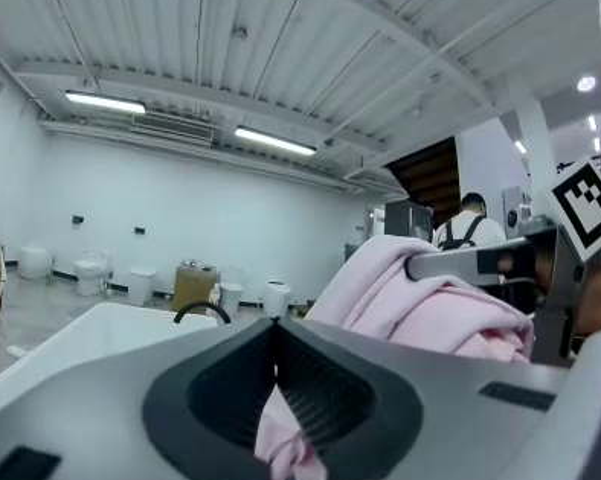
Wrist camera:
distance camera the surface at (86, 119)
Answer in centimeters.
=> about 257.7 cm
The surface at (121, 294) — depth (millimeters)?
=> about 2832 mm
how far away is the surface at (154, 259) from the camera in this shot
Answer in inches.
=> about 131.3 in
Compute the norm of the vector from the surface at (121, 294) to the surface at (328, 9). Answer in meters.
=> about 4.225 m
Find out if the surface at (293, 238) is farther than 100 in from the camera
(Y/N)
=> Y
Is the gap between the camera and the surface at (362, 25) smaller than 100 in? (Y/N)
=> Y
